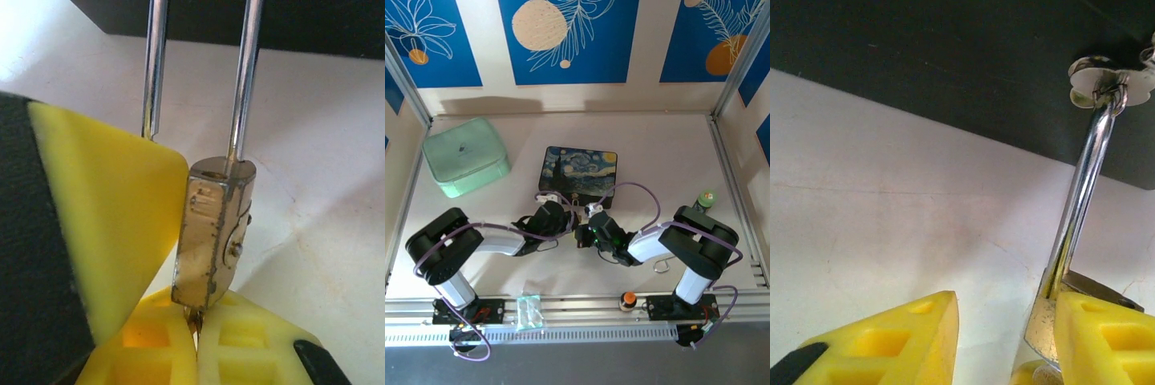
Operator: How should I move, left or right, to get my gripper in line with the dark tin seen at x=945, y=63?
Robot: left
